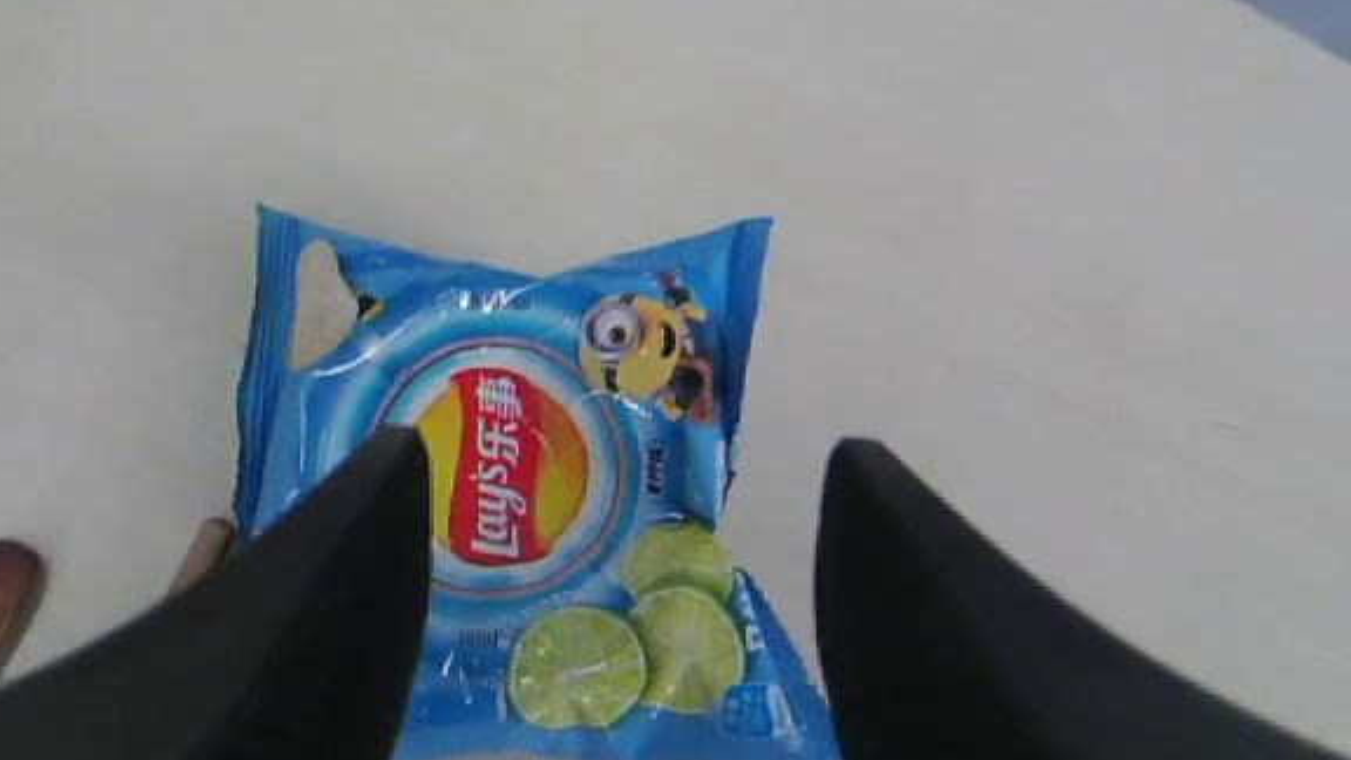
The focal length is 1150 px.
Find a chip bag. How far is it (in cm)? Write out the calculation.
Pixel: (596, 629)
Opposite edges: (534, 750), (545, 278)
Apparent span = sqrt((545 - 534)^2 + (750 - 278)^2) = 472 px
Physical span ≈ 9.4 cm
Distance = focal length * physical span / apparent span = 1150 * 9.4 / 472 = 22.9 cm
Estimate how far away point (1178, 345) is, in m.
0.370
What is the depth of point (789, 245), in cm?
33.8
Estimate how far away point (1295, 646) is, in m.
0.340
